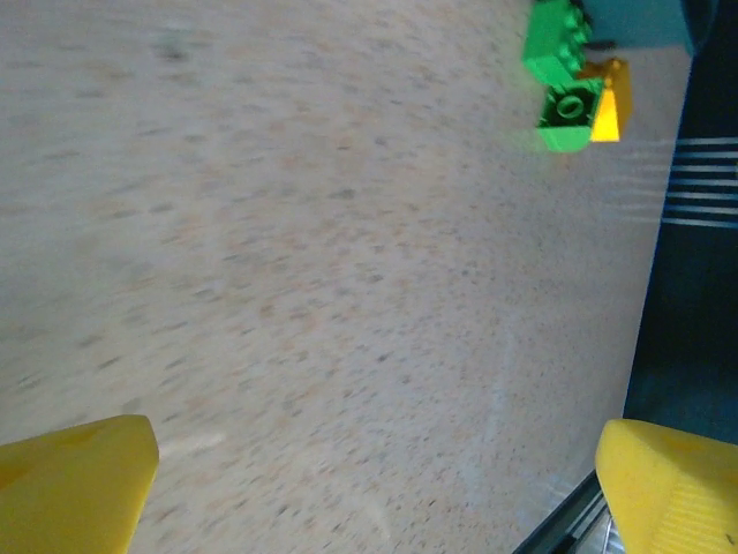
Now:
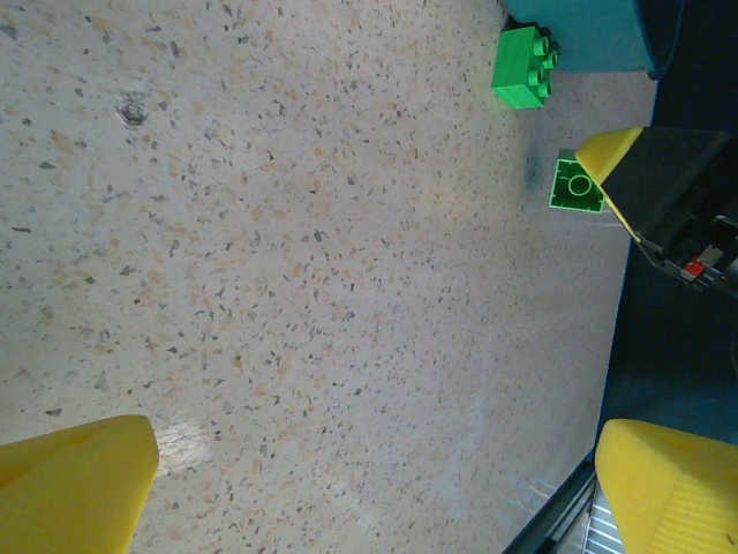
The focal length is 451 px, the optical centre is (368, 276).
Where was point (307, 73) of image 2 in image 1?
[340, 27]
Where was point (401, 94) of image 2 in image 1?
[432, 58]
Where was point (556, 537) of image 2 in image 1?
[576, 535]
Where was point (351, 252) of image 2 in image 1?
[378, 213]
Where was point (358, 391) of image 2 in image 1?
[381, 358]
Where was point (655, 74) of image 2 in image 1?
[691, 50]
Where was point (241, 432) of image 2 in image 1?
[267, 384]
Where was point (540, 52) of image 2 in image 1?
[572, 24]
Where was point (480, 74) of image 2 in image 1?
[510, 46]
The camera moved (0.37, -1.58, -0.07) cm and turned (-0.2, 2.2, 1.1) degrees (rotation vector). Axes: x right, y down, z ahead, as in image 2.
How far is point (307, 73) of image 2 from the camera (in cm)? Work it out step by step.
In image 1: (340, 27)
Lens distortion: small
Corrected for the turn = (340, 27) rotated by (0.2, -2.2, -1.1) degrees = (318, 25)
Disparity in y = 25 - 73 = -48 px
Pixels from centre = 25 - 276 = -251 px
Depth = (focal length · move down - pixels from centre · move ahead) / disparity = (451 · (-1.58) - (-251) · (-0.07)) / (-48) = (-712.58 - 17.57) / (-48) = -730.15 / (-48) = 15.2 cm
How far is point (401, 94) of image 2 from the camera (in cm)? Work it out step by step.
In image 1: (432, 58)
Lens distortion: small
Corrected for the turn = (432, 58) rotated by (0.2, -2.2, -1.1) degrees = (410, 56)
Disparity in y = 56 - 94 = -38 px
Pixels from centre = 56 - 276 = -220 px
Depth = (focal length · move down - pixels from centre · move ahead) / disparity = (451 · (-1.58) - (-220) · (-0.07)) / (-38) = (-712.58 - 15.4) / (-38) = -727.98 / (-38) = 19.2 cm
